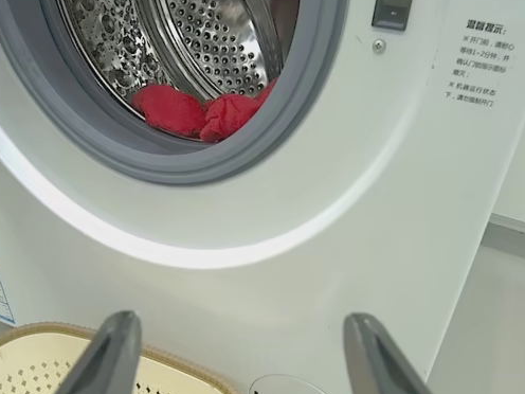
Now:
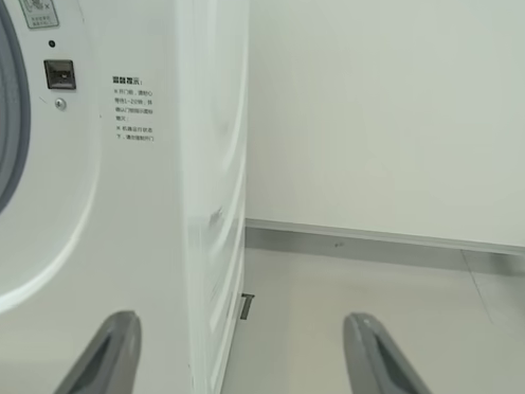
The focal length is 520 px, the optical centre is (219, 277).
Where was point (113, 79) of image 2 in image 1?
[468, 24]
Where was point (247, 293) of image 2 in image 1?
hidden
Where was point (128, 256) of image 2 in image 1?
[404, 236]
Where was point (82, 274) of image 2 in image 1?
[340, 245]
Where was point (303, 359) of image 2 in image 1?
[510, 380]
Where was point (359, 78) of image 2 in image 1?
out of view
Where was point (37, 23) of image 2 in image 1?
out of view
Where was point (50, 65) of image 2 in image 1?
out of view
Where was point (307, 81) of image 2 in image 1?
out of view
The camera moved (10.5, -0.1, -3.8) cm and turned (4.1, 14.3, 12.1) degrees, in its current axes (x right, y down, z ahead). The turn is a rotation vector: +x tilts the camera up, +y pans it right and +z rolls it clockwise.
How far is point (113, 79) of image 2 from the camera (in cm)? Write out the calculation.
In image 1: (468, 24)
Lens distortion: small
Without the rotation = (468, 24) rotated by (-4.1, -14.3, -12.1) degrees = (271, 55)
Disparity in x = 271 - 113 = 158 px
Pixels from centre = 271 - 219 = 52 px
Depth = (focal length · move right - pixels from centre · move ahead) / disparity = (520 · 10.5 - 52 · (-3.8)) / 158 = (5460 - (-197.6)) / 158 = 5657.6 / 158 = 35.8 cm
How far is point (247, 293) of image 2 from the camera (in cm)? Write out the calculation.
In image 1: hidden, so can't triangulate
Depth ≈ 93.8 cm
